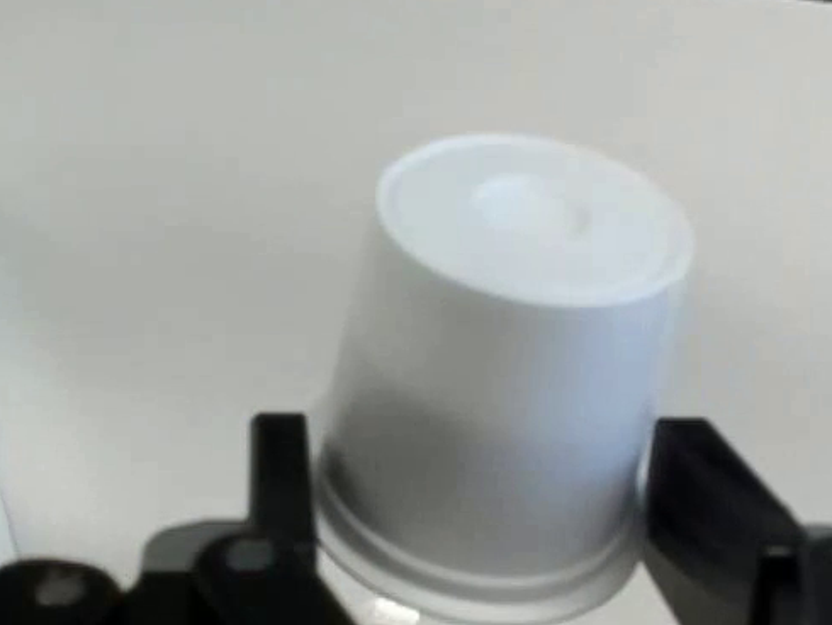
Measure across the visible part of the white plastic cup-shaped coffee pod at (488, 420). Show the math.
Physical size ≈ 6.0 cm
Endpoints: (451, 618), (542, 137)
Size in pixels = √((542 - 451)² + (618 - 137)²) = 490 px
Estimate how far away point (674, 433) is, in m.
0.159
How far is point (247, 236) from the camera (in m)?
0.297
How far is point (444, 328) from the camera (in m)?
0.139
